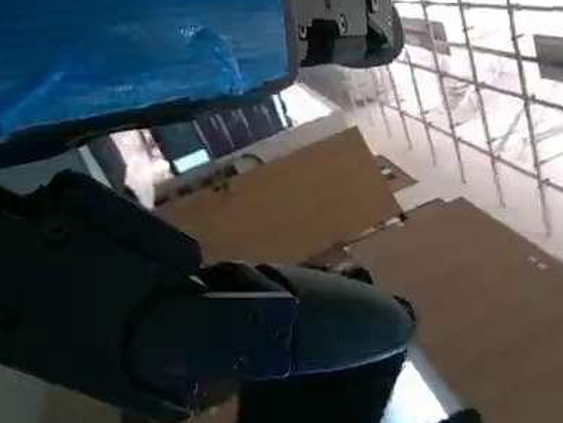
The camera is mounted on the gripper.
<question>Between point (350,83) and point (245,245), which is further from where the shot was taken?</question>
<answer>Point (350,83)</answer>
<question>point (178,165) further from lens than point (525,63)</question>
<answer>Nope</answer>
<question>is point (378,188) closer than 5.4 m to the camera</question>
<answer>Yep</answer>
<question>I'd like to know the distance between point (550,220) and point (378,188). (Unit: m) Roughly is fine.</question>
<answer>1.2 m</answer>
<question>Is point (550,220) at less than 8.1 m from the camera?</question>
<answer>Yep</answer>
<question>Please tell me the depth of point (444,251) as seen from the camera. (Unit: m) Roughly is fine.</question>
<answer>3.3 m</answer>
